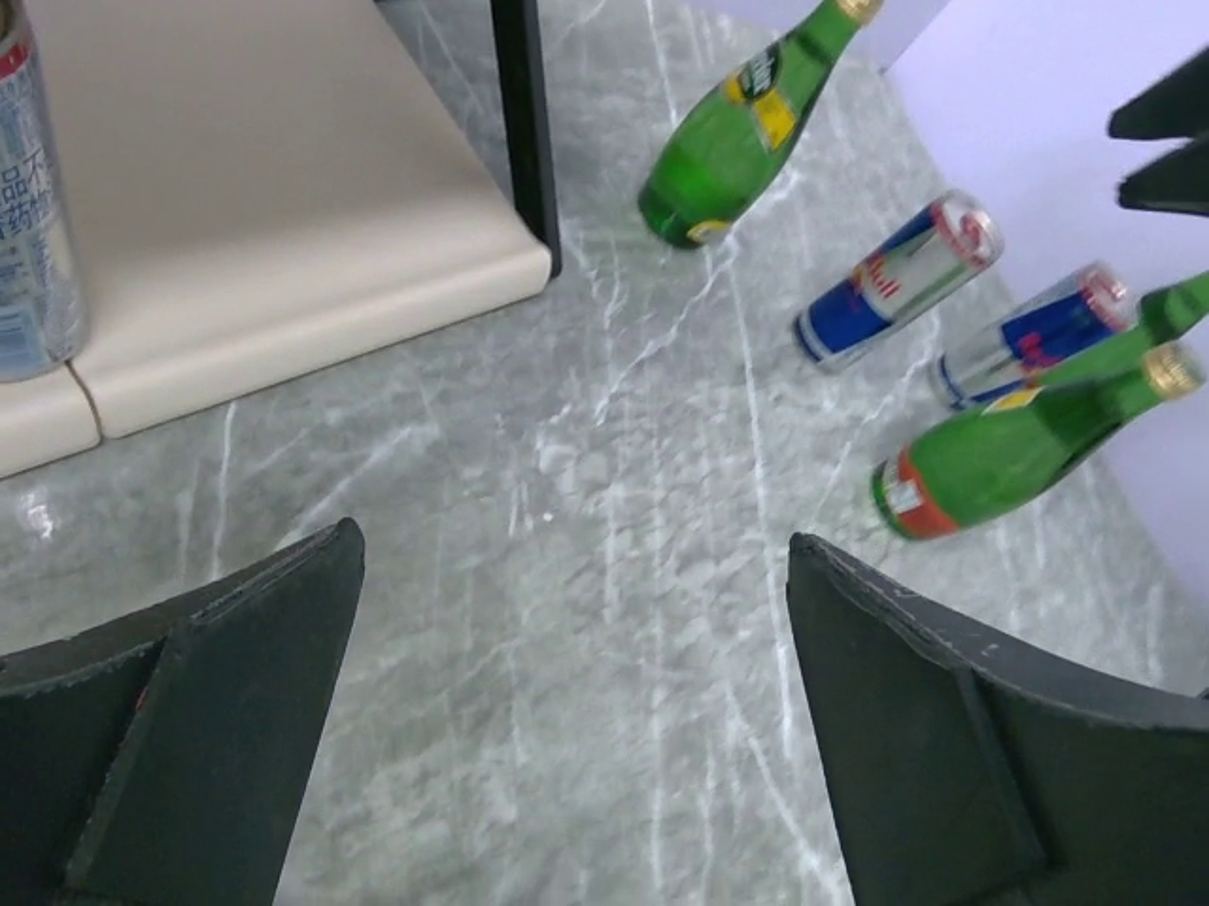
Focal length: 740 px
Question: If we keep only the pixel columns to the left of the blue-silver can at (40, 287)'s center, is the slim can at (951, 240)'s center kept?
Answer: No

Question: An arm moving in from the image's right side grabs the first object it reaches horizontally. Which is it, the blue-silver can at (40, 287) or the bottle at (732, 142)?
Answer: The bottle

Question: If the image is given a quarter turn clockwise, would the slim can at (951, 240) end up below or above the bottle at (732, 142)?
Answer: Below

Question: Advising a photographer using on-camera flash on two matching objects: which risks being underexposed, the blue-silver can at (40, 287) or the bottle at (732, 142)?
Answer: The bottle

